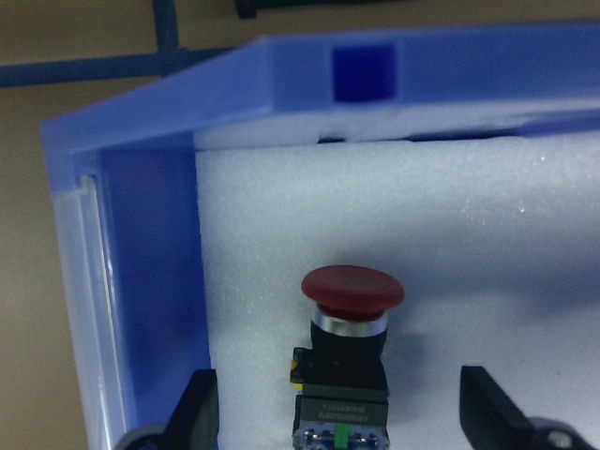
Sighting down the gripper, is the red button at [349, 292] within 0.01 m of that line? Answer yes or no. No.
